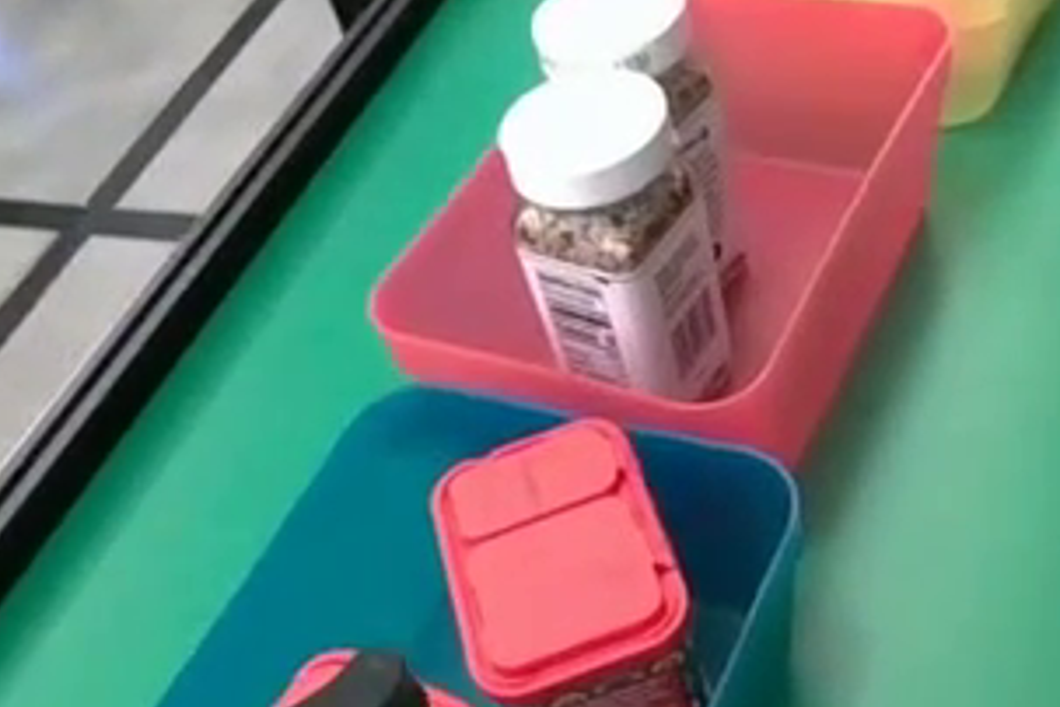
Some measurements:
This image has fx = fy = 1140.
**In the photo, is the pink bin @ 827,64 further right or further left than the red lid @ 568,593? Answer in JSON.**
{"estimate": "right"}

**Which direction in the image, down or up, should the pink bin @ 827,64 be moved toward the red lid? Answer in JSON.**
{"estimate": "down"}

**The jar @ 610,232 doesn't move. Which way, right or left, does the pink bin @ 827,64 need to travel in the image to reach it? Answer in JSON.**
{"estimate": "left"}

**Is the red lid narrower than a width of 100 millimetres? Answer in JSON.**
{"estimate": true}

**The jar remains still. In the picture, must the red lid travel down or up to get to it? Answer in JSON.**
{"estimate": "up"}

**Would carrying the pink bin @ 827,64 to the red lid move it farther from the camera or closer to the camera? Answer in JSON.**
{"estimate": "closer"}

